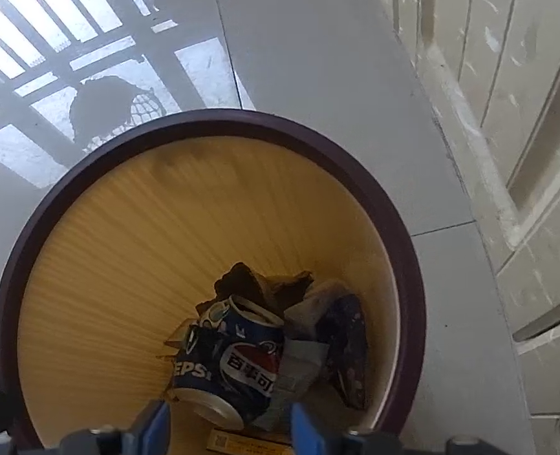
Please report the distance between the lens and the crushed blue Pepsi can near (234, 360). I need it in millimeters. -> 394 mm
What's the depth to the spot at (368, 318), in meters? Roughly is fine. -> 0.36 m
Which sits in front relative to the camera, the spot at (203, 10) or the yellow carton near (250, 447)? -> The yellow carton near (250, 447)
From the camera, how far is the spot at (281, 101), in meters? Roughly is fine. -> 0.59 m
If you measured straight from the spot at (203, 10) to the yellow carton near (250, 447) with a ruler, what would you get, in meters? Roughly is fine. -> 0.62 m
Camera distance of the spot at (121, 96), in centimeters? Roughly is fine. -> 66 cm
